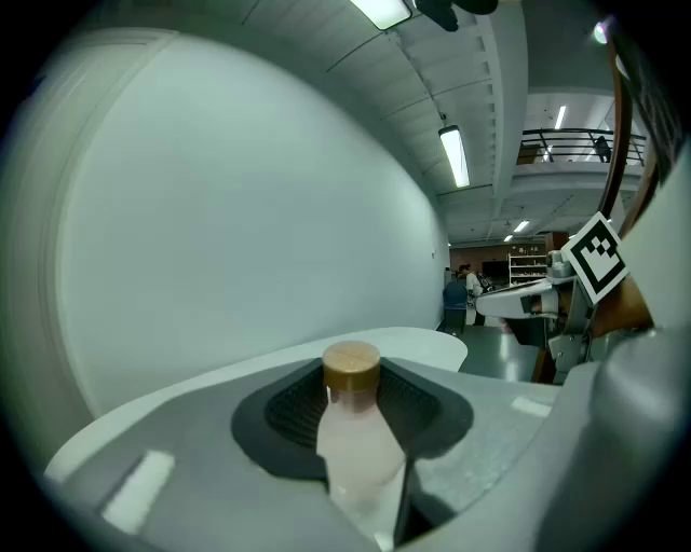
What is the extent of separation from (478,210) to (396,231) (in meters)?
3.420

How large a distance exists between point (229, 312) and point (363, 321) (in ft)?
2.203

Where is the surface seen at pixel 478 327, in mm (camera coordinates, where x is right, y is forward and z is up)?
(2643, 2692, -1023)

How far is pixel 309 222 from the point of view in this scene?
0.633 metres

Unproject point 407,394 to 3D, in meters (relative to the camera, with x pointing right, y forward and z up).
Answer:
(0.031, 0.072, -0.062)

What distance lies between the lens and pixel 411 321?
1.486 m

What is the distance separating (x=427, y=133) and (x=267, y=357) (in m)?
2.356

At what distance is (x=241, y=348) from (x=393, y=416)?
1.704 feet

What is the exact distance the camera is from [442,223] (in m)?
2.902

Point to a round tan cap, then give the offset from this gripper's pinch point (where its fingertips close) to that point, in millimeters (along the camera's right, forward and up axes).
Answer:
(352, 368), offset (-5, -21, -1)

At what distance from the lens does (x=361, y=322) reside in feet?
2.893

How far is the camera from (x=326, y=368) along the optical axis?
0.307ft

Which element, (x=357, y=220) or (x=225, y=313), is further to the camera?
(x=357, y=220)

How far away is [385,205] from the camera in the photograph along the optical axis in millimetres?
1126

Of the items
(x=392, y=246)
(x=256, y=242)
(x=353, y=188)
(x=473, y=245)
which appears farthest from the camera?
(x=473, y=245)

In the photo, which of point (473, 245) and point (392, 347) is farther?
point (473, 245)

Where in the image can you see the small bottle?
[361,458]

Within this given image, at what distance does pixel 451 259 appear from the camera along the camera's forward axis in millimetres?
3981

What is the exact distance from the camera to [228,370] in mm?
356
